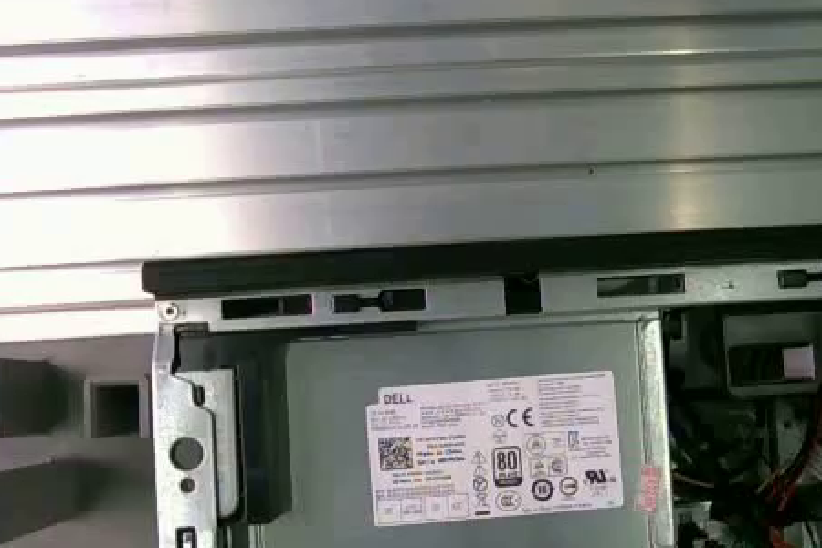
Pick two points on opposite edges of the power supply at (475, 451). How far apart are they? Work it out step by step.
Real size ≈ 11.7 cm
Edge pixels: (289, 464), (666, 439)
Size in the image = √((666 - 289)² + (464 - 439)²) = 378 px
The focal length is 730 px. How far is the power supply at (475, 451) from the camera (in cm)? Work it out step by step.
Depth = focal length × real size / size in the image = 730 × 11.7 / 378 = 22.6 cm
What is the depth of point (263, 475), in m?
0.212
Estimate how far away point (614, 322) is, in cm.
22.4
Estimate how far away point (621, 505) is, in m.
0.223
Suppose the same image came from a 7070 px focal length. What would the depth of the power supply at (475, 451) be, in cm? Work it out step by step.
Depth = focal length × real size / size in the image = 7070 × 11.7 / 378 = 218.8 cm
